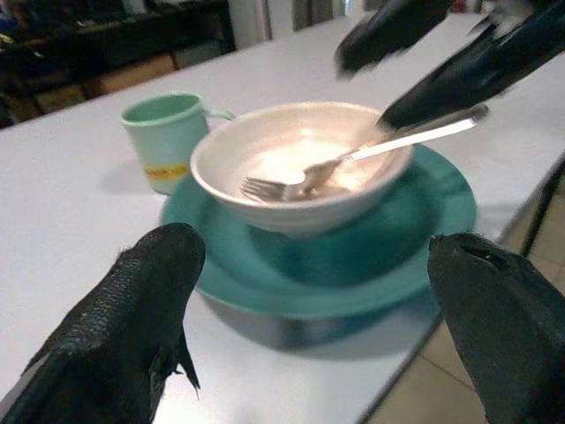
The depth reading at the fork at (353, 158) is two hundred thirty-four millimetres.
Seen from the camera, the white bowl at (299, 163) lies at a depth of three hundred millimetres.
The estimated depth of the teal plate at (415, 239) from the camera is two hundred forty-eight millimetres.
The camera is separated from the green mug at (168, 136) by three hundred eighteen millimetres.
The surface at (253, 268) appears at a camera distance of two hundred fifty-one millimetres.
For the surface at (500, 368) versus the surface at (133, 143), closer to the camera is the surface at (500, 368).
